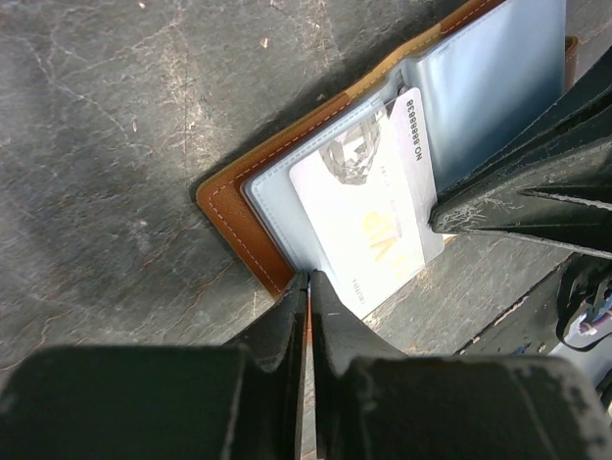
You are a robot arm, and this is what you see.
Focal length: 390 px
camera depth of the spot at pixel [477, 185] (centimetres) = 15.1
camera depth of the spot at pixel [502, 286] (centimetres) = 26.6
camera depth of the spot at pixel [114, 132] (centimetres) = 10.0
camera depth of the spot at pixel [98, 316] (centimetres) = 11.6
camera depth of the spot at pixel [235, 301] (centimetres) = 14.2
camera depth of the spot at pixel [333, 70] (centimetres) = 12.9
